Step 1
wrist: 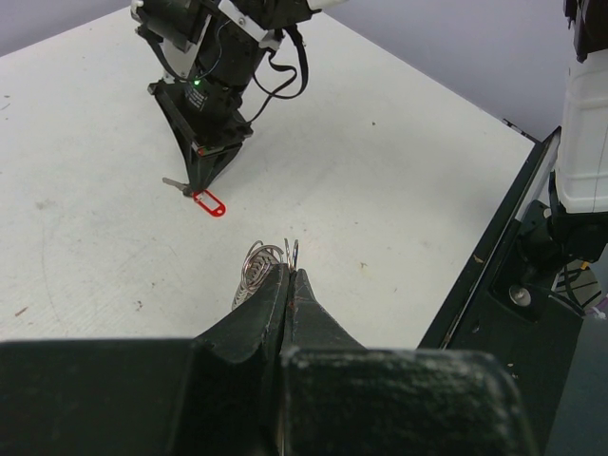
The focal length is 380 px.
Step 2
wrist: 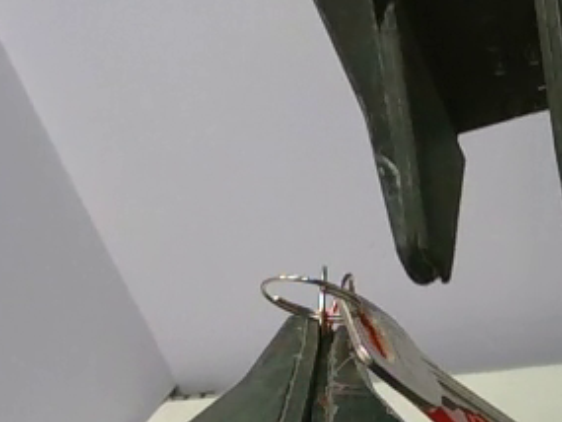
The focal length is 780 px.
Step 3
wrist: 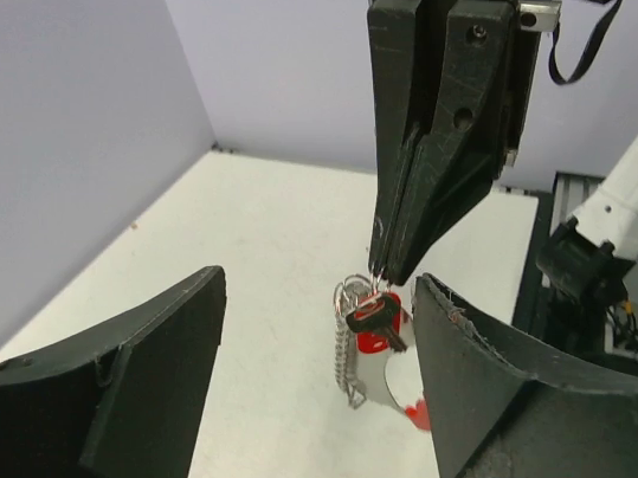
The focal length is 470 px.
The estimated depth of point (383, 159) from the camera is 212 mm.
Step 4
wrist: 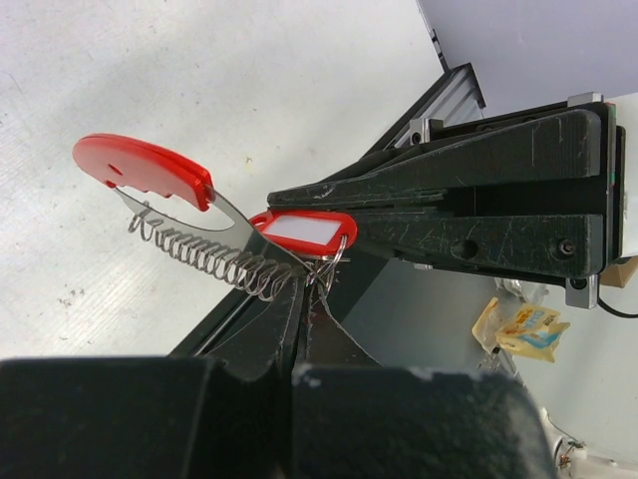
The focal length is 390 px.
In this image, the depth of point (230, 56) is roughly 454 mm.
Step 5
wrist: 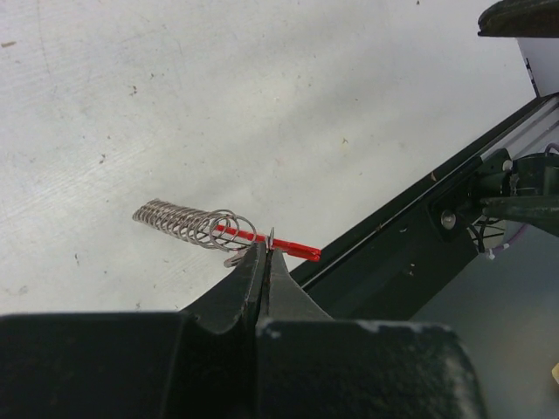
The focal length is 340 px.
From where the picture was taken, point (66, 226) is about 335 mm away.
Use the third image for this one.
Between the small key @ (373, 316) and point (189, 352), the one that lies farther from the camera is the small key @ (373, 316).
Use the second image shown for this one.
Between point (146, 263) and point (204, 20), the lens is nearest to point (204, 20).
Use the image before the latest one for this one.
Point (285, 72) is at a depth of 499 mm.
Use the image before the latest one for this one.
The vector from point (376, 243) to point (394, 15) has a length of 575 mm.
